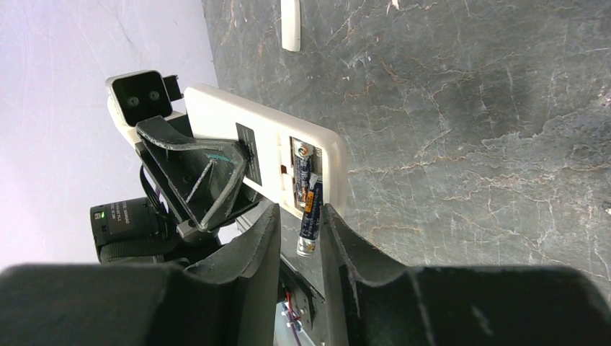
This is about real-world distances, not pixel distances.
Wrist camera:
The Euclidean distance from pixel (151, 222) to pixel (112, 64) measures 48.7 centimeters.
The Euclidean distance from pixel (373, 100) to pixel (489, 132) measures 9.4 centimeters.
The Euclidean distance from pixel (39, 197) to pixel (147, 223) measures 49.4 centimeters.
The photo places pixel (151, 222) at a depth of 29.1 centimeters.
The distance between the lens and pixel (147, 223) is 28.9 centimeters.
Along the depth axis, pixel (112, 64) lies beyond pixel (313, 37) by 32.7 centimeters.
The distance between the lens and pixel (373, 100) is 24.0 centimeters.
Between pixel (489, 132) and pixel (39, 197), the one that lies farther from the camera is pixel (39, 197).
